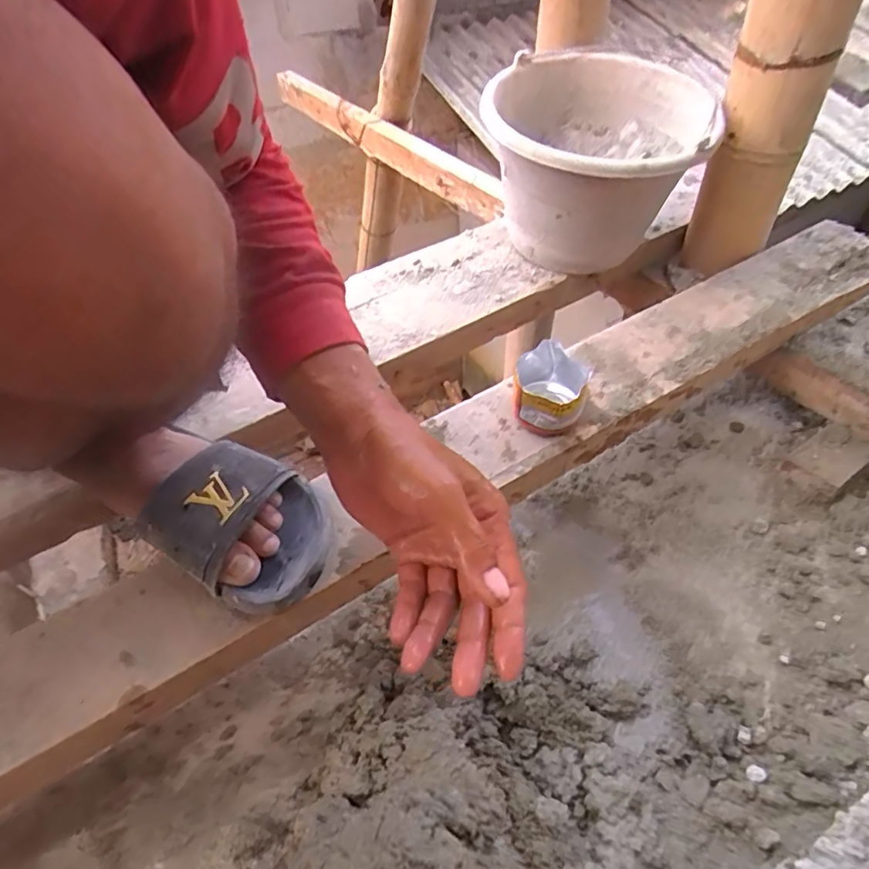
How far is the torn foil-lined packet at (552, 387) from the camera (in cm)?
51.6
